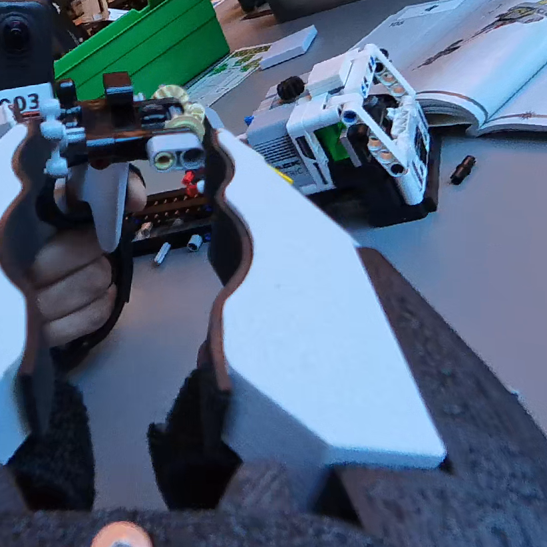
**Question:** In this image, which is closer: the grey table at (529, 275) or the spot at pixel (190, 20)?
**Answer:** The grey table at (529, 275).

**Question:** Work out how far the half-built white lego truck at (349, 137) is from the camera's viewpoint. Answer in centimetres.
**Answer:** 23.5 centimetres.

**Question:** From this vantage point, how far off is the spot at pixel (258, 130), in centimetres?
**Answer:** 26.1 centimetres.

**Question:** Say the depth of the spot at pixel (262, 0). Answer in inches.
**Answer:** 31.1 inches.

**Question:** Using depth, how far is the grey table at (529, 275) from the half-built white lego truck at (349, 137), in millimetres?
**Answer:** 80 millimetres.

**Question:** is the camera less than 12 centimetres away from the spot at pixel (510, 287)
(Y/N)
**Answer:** N.

